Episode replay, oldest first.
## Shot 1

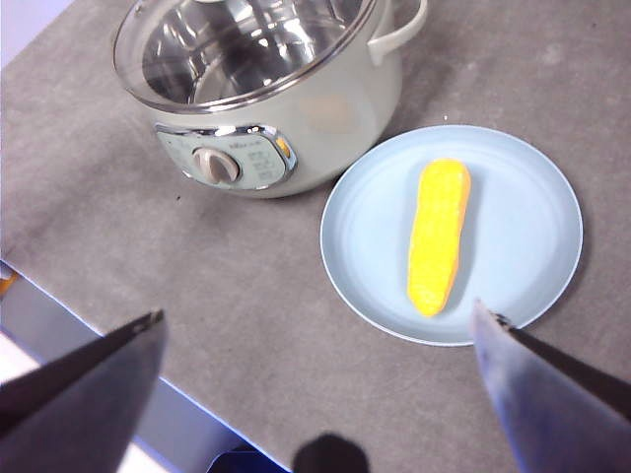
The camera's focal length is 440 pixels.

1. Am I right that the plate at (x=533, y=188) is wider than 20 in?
no
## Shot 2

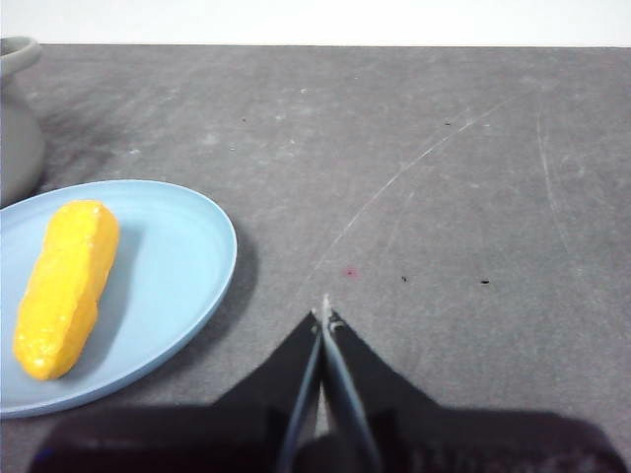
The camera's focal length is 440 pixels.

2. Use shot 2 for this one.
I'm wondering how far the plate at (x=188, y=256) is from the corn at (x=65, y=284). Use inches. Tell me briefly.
From the corn at (x=65, y=284) to the plate at (x=188, y=256) it is 3.2 in.
